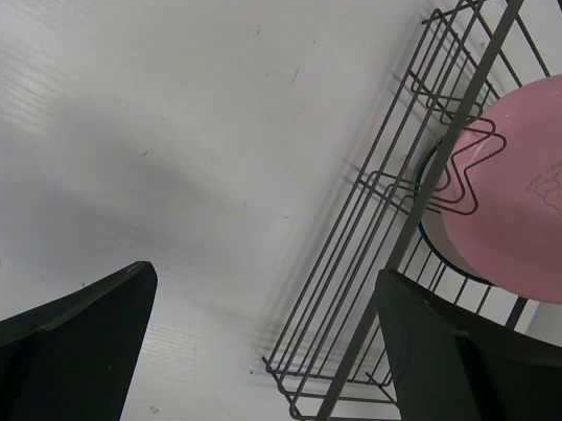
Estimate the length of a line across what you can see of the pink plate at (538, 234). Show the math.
True span ≈ 19.0 cm
Edge pixels: (528, 85), (528, 297)
Apparent span = 297 − 85 = 212 px
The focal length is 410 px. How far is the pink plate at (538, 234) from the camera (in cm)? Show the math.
Distance from the camera = focal length × true span / apparent span = 410 × 19.0 / 212 = 36.7 cm
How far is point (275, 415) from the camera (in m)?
0.428
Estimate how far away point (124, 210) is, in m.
0.276
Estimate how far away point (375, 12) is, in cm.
35.3
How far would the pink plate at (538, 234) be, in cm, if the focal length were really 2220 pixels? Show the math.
Distance from the camera = focal length × true span / apparent span = 2220 × 19.0 / 212 = 199.0 cm
